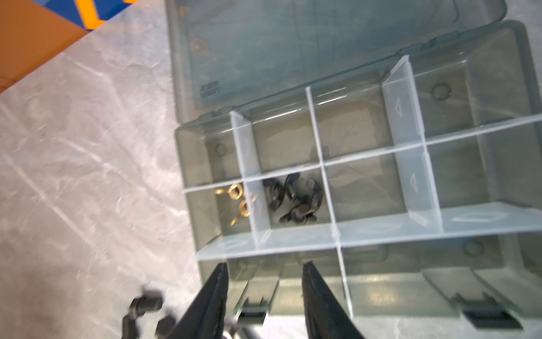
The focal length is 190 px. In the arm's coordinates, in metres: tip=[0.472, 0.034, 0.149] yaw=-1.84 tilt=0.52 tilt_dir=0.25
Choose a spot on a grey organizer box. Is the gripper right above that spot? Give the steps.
Grey organizer box: at (463, 150)
Where the gripper would land: (297, 211)
Gap right in the image ≈ 0.155 m
Gap up in the image ≈ 0.063 m
Image right, in the arm's axes = (cos(yaw), sin(yaw)) = (cos(-1.84), sin(-1.84)) = (-0.266, -0.964)
Image up, in the arm's axes = (-sin(yaw), cos(yaw)) = (0.964, -0.266)
Move = gap right × image right + gap up × image up = 0.155 × (-0.266, -0.964) + 0.063 × (0.964, -0.266) = (0.020, -0.166) m
New position = tip + move = (0.472, 0.034) + (0.020, -0.166) = (0.492, -0.132) m
Length of the move = √(0.020² + (-0.166)²) = 0.167 m
Lined up (within 0.02 m)? 0.167 ≥ 0.02, so no
